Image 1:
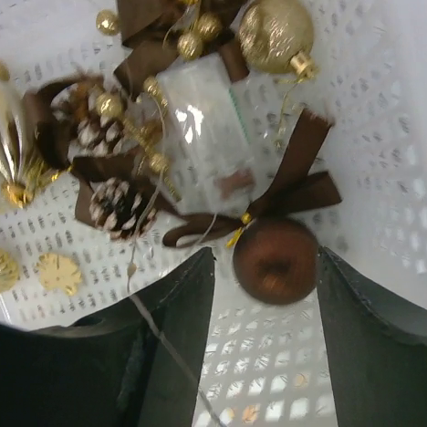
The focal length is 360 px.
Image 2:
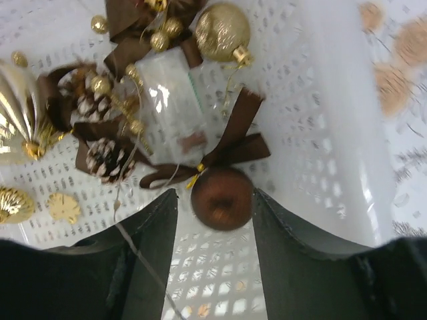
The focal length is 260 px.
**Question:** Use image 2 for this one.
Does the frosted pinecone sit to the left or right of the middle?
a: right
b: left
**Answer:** b: left

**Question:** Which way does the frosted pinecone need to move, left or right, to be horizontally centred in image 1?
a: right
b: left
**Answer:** a: right

